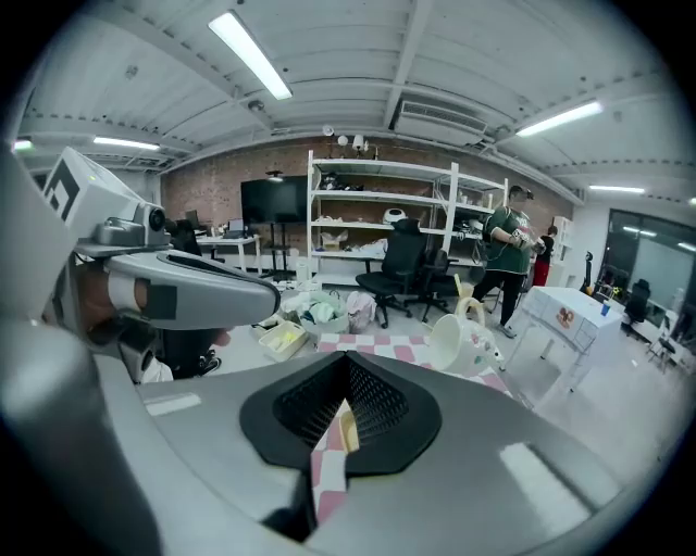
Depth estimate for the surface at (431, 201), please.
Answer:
1.87 meters
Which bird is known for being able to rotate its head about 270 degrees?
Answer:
The owl can turn its head about 270 degrees.
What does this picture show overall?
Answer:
A fisheye view past a robot gripper of a workshop-like room with shelves, office chairs, tables, laundry baskets and people standing in the background.
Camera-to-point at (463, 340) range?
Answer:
0.21 meters
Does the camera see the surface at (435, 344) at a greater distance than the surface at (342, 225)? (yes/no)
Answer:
no
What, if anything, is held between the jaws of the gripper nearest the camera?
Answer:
Nothing clearly visible
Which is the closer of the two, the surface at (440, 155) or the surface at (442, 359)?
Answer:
the surface at (442, 359)
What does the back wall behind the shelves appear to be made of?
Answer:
Brick
